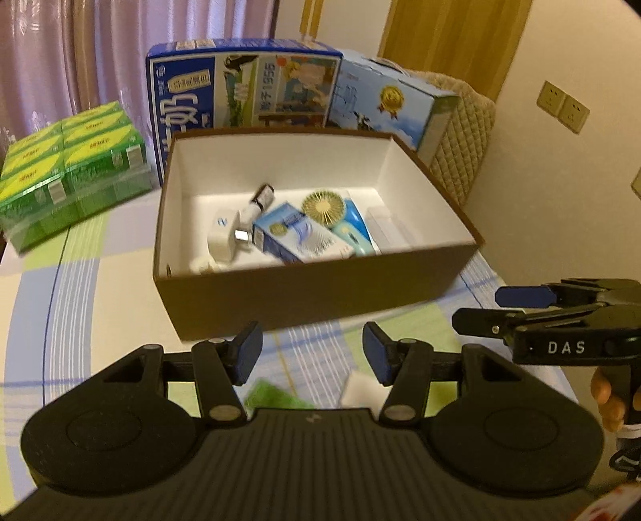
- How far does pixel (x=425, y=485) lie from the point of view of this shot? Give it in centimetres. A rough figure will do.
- It's 4 centimetres away.
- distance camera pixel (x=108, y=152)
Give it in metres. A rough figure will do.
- About 0.34 metres from the camera.
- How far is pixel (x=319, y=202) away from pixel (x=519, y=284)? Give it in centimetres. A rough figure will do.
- The distance is about 83 centimetres.
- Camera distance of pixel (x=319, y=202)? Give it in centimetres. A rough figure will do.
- Estimated at 41 centimetres.
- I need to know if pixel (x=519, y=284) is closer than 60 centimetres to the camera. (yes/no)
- No
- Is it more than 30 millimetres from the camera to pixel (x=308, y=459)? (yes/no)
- Yes
